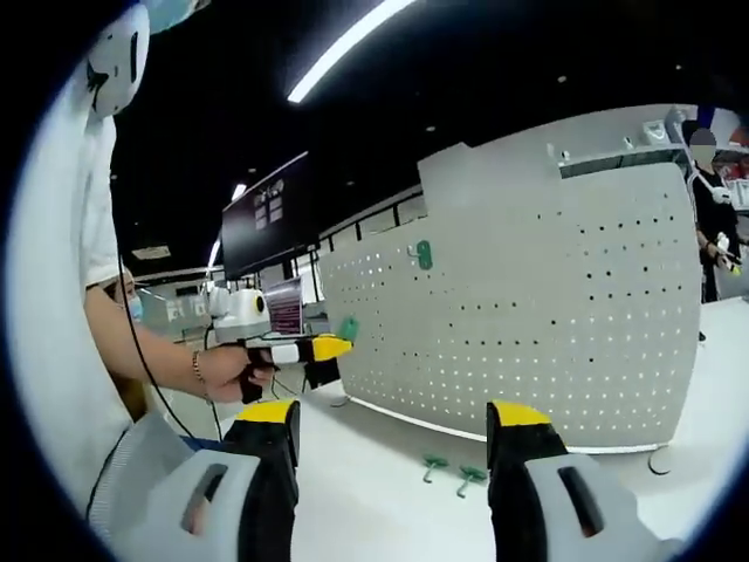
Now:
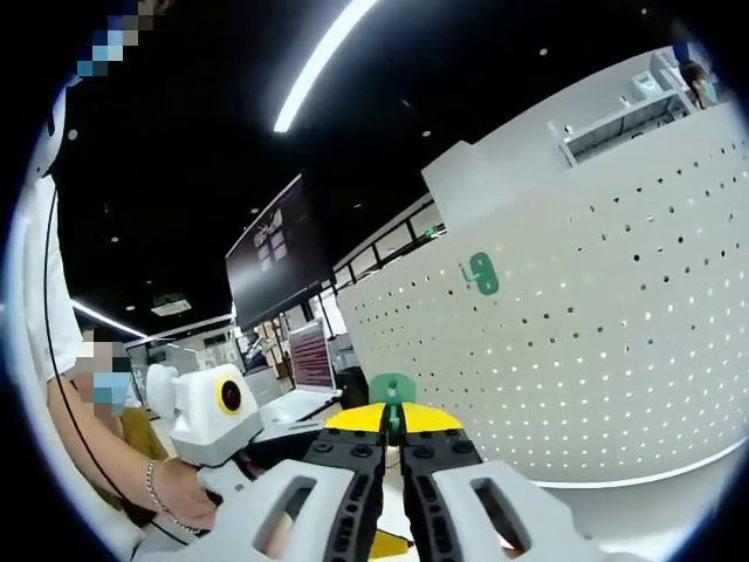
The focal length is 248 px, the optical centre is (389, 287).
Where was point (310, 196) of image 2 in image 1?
[311, 168]
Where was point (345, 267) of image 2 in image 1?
[328, 237]
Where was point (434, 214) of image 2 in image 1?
[421, 205]
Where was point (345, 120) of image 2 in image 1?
[357, 101]
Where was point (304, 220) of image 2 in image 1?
[301, 190]
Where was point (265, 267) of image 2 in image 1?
[259, 226]
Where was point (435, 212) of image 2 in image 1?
[422, 203]
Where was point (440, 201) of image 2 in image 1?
[428, 194]
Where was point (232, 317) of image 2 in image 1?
[207, 271]
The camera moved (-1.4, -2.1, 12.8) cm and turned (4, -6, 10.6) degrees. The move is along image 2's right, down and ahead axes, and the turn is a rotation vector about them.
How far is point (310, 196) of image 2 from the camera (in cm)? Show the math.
Same point in image 1: (311, 168)
Lens distortion: too large to triangulate
Estimated depth ≈ 64.8 cm
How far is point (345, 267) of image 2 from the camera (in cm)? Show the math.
Same point in image 1: (328, 237)
Lens distortion: small
Without the rotation = (328, 237) rotated by (-4, 6, -10.6) degrees = (349, 265)
Shift in x = 349 − 345 = 4 px, too small to triangulate
Estimated depth ≈ 537.9 cm
